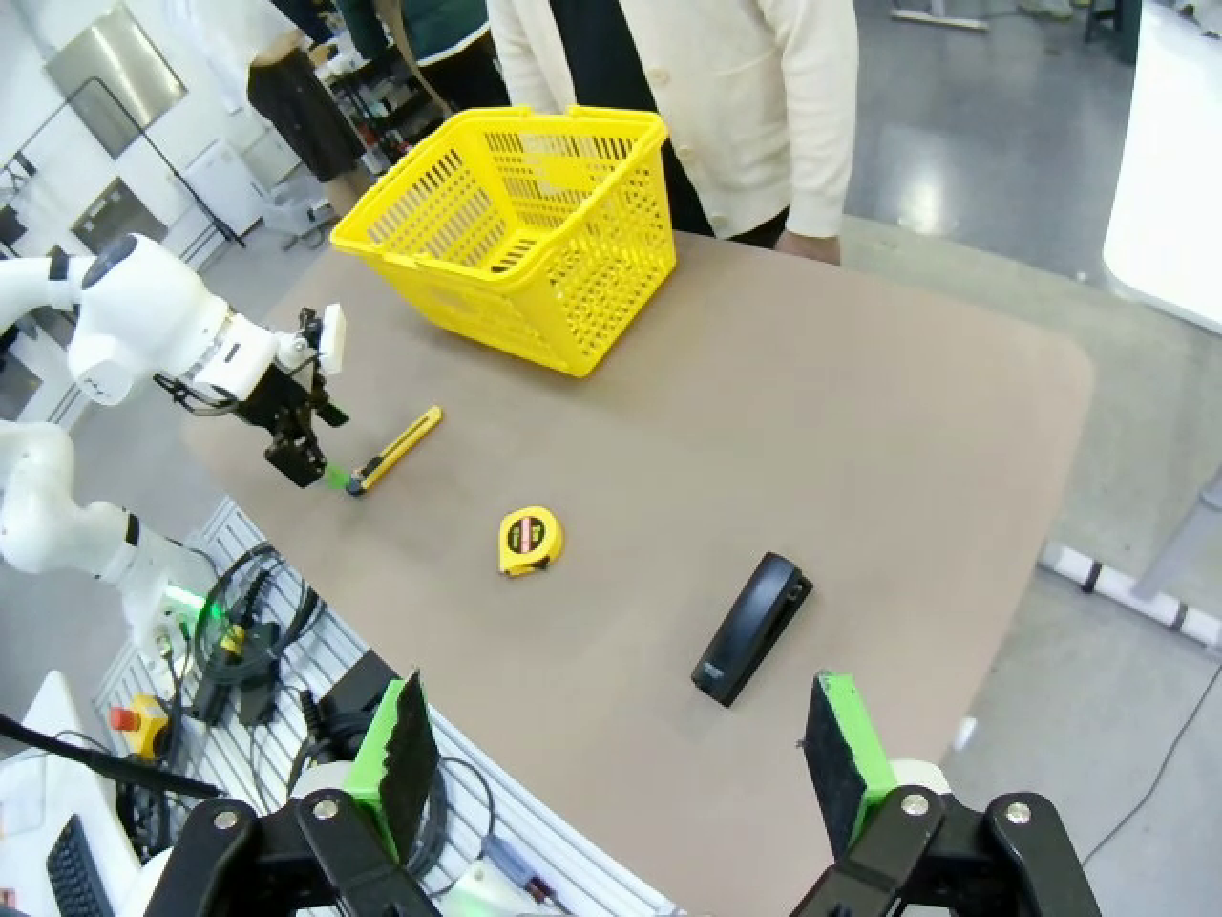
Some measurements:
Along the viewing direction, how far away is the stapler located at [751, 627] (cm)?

48.8 centimeters

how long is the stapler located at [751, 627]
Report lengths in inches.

4.5 inches

